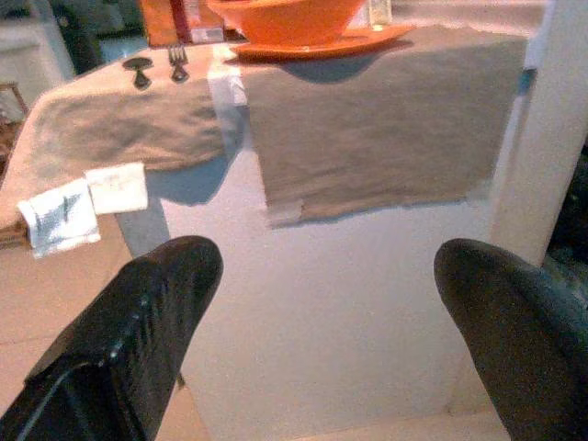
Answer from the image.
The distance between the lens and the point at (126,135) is 43.1 cm.
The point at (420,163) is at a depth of 51.6 cm.
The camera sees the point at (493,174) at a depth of 55.3 cm.
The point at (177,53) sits 53.6 cm from the camera.
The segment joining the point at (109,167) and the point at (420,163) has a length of 40.2 cm.
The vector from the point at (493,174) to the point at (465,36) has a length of 19.9 cm.
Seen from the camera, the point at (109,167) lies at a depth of 45.0 cm.
